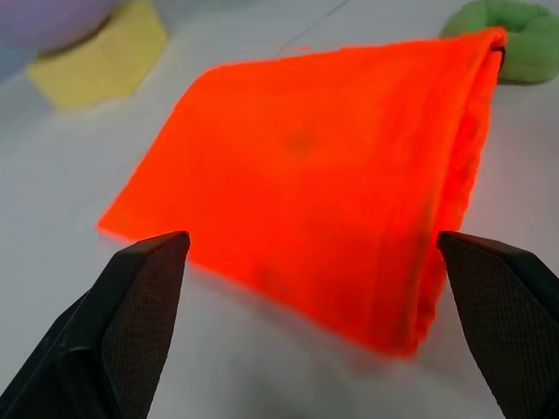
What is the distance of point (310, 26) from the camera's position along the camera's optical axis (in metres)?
0.320

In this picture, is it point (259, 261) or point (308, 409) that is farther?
point (259, 261)

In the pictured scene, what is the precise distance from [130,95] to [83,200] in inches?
5.48

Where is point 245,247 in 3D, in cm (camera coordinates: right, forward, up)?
(-1.6, 17.5, -1.7)

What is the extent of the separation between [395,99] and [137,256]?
13.9cm

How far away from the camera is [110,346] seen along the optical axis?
6.0cm

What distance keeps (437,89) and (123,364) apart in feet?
0.510

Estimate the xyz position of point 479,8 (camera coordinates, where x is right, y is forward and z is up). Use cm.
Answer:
(11.5, 21.6, 11.6)

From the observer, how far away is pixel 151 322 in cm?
7.5

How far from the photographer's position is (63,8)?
0.309 m

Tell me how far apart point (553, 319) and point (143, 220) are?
20.5 centimetres

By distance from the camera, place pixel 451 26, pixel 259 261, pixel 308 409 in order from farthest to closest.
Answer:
1. pixel 451 26
2. pixel 259 261
3. pixel 308 409

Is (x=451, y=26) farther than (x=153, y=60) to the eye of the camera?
No

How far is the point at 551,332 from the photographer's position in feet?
0.199

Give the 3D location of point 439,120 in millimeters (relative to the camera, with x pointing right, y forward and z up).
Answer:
(64, 150, 36)

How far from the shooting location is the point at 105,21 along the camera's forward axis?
35.0 cm

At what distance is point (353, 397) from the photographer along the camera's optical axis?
12.8 cm

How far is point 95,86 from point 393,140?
0.314 meters

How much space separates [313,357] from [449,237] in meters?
0.073

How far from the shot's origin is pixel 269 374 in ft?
0.470

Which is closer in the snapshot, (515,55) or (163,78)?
(515,55)

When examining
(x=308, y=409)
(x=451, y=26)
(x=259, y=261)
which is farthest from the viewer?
(x=451, y=26)

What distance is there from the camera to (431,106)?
0.157 m
